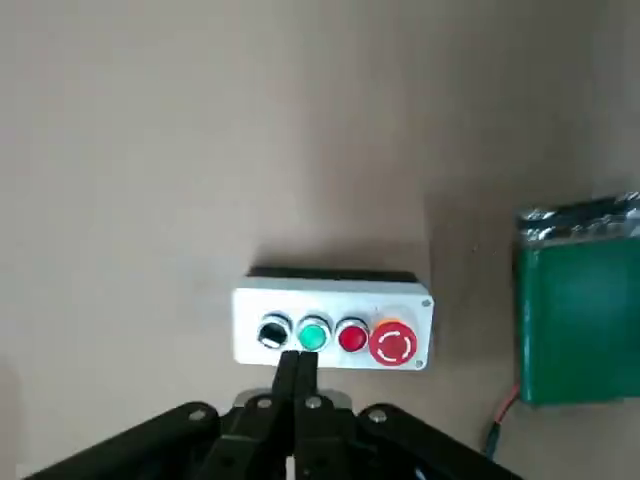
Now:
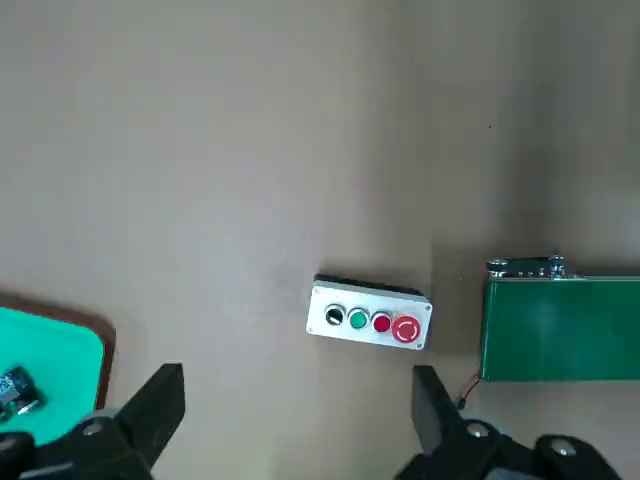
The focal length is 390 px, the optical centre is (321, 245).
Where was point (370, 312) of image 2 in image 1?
[332, 321]
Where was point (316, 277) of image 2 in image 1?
[248, 272]
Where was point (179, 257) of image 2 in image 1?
[42, 265]
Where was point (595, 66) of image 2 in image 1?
out of view
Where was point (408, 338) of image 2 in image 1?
[397, 358]
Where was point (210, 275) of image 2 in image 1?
[93, 286]
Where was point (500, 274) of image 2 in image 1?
[541, 234]
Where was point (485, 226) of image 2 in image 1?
[507, 160]
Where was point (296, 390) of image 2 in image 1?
hidden
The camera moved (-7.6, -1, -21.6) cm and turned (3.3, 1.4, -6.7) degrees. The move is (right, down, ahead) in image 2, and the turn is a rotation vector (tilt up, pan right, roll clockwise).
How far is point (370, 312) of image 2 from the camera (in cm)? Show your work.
In image 1: (332, 321)
Lens distortion: small
Without the rotation = (332, 321) rotated by (-3.3, -1.4, 6.7) degrees = (312, 345)
Shift in x = 312 - 370 = -58 px
Pixels from centre = 312 - 321 = -9 px
Depth = (focal length · move right - pixels from centre · move ahead) / shift = (390 · (-7.6) - (-9) · (-21.6)) / (-58) = (-2964 - 194.4) / (-58) = -3158.4 / (-58) = 54.5 cm
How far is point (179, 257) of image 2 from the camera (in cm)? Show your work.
In image 1: (42, 265)
Lens distortion: small
Without the rotation = (42, 265) rotated by (-3.3, -1.4, 6.7) degrees = (25, 254)
Shift in x = 25 - 179 = -154 px
Pixels from centre = 25 - 321 = -296 px
Depth = (focal length · move right - pixels from centre · move ahead) / shift = (390 · (-7.6) - (-296) · (-21.6)) / (-154) = (-2964 - 6393.6) / (-154) = -9357.6 / (-154) = 60.8 cm
